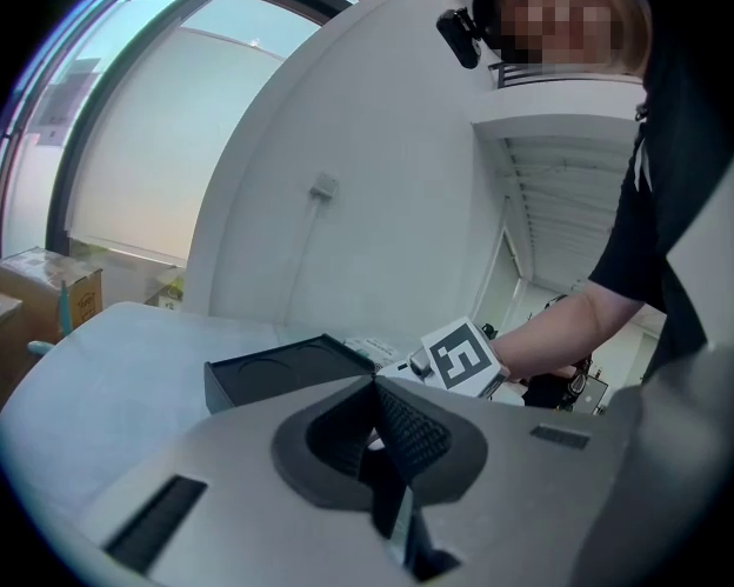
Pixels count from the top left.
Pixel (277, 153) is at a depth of 47 centimeters.
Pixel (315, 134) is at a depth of 51 centimeters.
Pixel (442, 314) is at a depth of 145 centimeters.
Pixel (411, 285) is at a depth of 107 centimeters.
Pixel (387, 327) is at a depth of 107 centimeters.
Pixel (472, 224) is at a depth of 130 centimeters.
